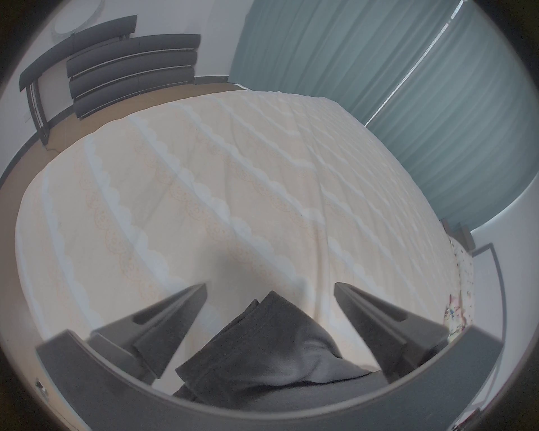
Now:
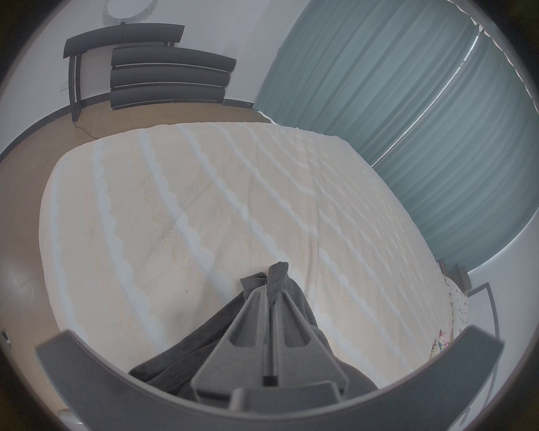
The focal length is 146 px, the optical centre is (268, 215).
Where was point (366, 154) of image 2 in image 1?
[357, 115]
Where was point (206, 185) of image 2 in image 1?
[166, 185]
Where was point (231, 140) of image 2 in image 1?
[196, 117]
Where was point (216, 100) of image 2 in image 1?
[187, 81]
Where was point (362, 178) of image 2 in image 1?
[360, 141]
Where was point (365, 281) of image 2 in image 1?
[381, 264]
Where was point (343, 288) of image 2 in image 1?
[359, 280]
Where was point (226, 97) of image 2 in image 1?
[196, 75]
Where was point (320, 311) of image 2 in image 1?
[336, 317]
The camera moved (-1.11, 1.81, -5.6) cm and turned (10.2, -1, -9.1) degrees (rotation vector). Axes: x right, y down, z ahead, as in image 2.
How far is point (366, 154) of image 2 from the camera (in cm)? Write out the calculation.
Match in image 1: (357, 115)
Lens distortion: too large to triangulate
Depth ≈ 117.6 cm
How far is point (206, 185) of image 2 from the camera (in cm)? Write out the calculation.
Match in image 1: (166, 185)
Lens distortion: too large to triangulate
Depth ≈ 19.3 cm
